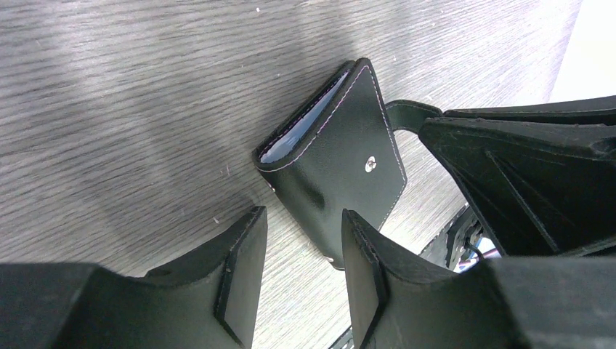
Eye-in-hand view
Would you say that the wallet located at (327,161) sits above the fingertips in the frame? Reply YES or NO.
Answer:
YES
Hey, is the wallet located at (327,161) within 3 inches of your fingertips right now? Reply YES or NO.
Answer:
YES
